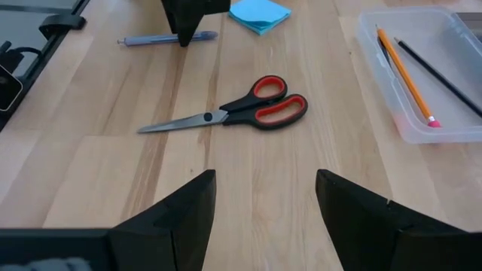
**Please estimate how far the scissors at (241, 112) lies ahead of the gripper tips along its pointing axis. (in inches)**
7.0 inches

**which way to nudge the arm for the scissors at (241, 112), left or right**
left

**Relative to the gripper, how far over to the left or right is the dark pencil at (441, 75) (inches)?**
right 9.9 inches

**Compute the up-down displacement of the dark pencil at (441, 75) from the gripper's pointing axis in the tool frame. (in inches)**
up 0.8 inches

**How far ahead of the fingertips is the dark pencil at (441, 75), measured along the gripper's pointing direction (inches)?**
9.2 inches

